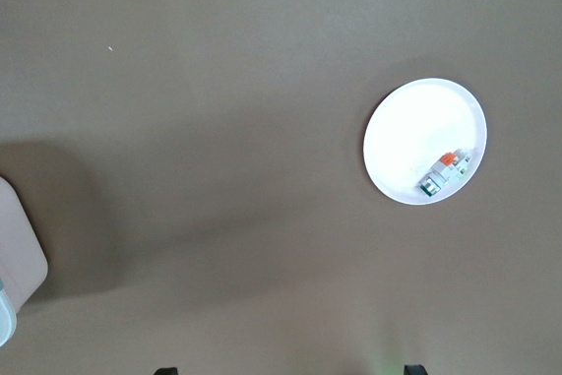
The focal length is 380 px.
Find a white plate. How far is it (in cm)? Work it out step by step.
Pixel: (429, 117)
Endpoints: (425, 79), (425, 204)
Apparent size = 204 − 79 = 125 px
True size ≈ 18.4 cm
Depth = focal length × true size / apparent size = 380 × 18.4 / 125 = 55.9 cm
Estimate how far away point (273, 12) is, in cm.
48.9
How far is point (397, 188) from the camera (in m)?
0.594
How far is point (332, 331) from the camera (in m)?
0.703
